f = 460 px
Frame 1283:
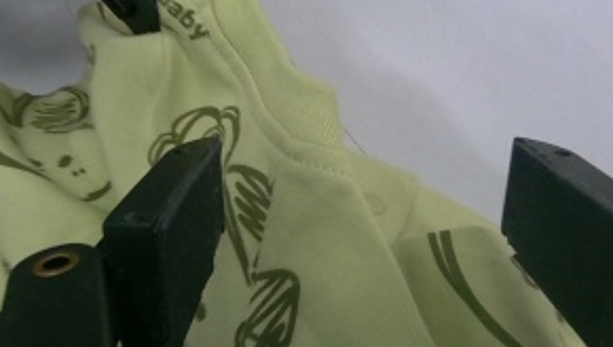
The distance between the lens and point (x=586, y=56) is 19.9cm.
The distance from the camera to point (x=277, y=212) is 12.6cm.
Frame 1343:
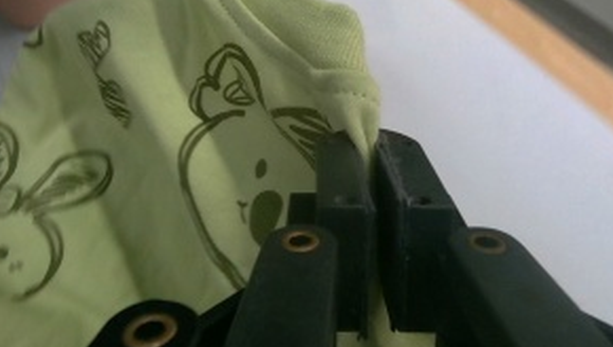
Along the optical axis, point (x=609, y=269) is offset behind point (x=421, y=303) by 20.3cm.
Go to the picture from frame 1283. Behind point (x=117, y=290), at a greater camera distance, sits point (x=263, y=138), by 6.5cm.
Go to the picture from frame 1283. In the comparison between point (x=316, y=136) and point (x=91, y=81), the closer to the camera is point (x=316, y=136).
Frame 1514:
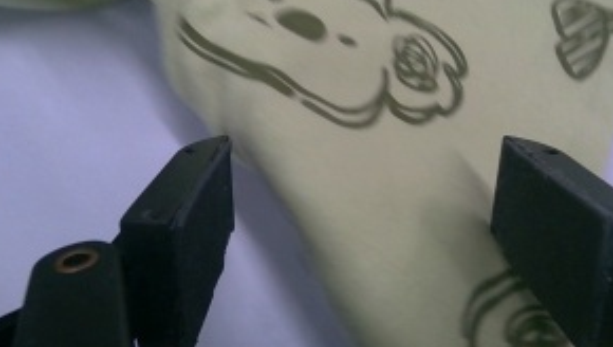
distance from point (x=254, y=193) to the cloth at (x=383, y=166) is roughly 3.8cm
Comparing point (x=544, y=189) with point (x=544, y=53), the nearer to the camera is point (x=544, y=189).
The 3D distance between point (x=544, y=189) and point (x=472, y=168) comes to 3.4cm.
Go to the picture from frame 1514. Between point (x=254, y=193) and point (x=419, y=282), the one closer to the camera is point (x=419, y=282).
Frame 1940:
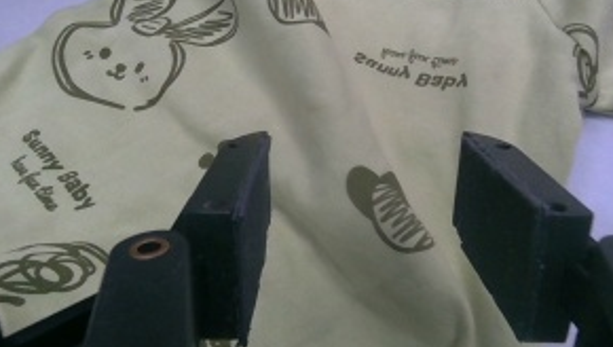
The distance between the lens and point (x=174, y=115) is 19.7cm.
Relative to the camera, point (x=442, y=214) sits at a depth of 16.4cm.
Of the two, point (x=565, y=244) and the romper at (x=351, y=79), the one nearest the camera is point (x=565, y=244).
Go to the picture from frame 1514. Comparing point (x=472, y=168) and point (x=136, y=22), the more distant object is point (x=136, y=22).
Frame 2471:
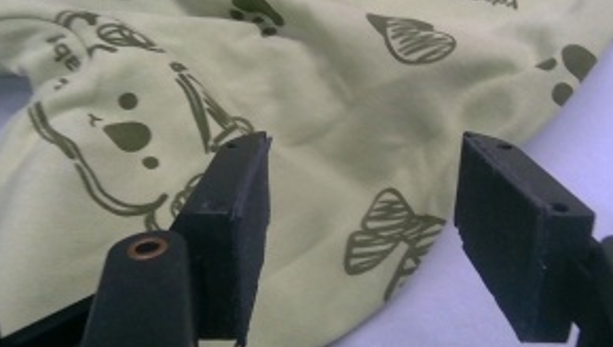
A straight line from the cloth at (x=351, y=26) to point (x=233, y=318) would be 13.6cm long.
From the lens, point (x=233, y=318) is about 7.6cm away.
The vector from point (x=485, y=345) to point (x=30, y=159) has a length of 15.1cm.
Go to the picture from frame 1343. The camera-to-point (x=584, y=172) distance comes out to 32.8cm.
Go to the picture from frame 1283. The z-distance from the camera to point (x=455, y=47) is 21.6cm.
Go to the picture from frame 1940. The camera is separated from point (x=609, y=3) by 19.9cm.
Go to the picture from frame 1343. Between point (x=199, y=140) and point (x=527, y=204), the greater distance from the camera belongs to point (x=527, y=204).
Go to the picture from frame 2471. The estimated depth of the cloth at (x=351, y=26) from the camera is 18.0cm.
